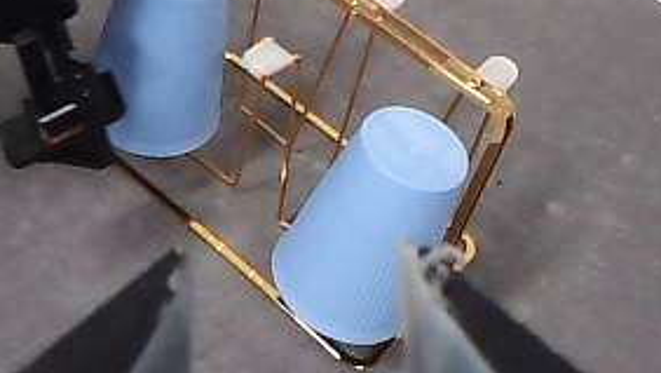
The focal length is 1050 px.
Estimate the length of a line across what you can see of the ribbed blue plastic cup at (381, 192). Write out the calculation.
Actual span ~ 12.5 cm
Edge pixels: (318, 329), (419, 112)
Span in the image = sqrt((419 - 318)**2 + (329 - 112)**2) = 239 px
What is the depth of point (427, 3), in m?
0.82
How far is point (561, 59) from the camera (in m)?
0.80
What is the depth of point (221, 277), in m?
0.60
